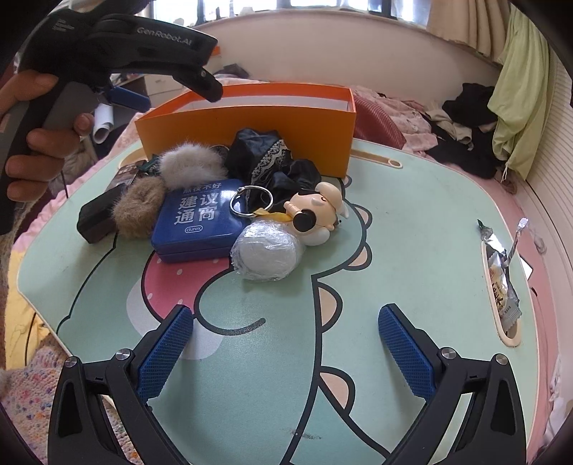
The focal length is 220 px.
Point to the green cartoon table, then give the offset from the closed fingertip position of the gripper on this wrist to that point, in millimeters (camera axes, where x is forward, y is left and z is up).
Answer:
(412,215), offset (41, -109, 61)

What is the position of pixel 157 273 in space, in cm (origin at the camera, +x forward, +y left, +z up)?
(13.2, 8.9, -2.1)

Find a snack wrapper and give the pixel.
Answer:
(501,283)

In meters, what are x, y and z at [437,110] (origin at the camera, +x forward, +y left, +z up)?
(0.837, -0.825, 0.730)

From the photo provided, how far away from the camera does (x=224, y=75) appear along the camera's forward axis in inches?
44.18

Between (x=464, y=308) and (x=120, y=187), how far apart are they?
0.296m

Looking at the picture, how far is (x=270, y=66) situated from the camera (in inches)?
43.22

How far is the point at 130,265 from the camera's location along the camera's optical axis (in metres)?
0.136

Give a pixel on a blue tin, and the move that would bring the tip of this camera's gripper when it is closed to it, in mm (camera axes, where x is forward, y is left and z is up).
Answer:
[195, 218], offset (6, 61, 52)

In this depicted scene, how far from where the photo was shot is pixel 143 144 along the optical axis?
0.204 metres

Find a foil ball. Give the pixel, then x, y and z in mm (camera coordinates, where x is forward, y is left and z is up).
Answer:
(267, 252), at (113, 10, -5)

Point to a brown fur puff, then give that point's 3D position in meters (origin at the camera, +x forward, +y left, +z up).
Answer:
(138, 207), at (0.138, 0.112, 0.026)

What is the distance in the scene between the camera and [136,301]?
11.7 cm

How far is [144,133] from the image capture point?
19.2 cm

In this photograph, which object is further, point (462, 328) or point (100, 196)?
point (100, 196)

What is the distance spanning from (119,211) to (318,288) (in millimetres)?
158

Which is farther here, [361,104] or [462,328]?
[361,104]

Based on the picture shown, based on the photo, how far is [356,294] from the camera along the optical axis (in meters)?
0.124

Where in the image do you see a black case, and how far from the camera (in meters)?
[97,218], 0.136 meters

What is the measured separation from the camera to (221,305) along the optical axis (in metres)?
0.120

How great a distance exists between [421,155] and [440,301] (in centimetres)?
71.0

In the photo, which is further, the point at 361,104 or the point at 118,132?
the point at 118,132

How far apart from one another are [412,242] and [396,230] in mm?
16
